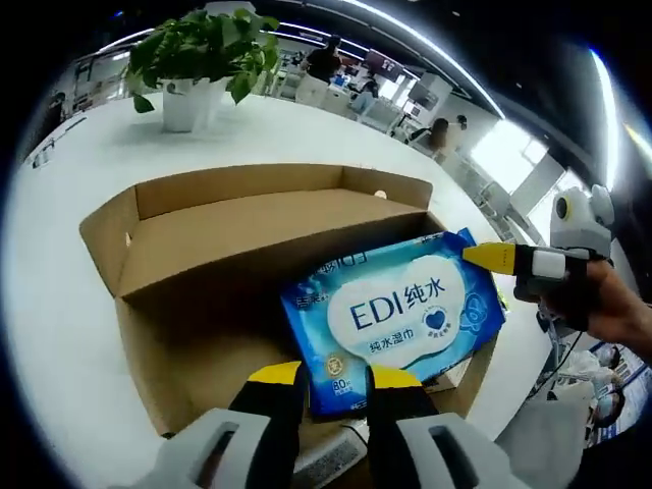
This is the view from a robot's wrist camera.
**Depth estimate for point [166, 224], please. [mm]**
136 millimetres.

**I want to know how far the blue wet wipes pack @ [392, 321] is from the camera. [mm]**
Estimated at 141 millimetres.

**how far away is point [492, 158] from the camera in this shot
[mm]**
About 3315 millimetres.

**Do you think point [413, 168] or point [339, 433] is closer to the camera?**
Point [339, 433] is the nearer one.

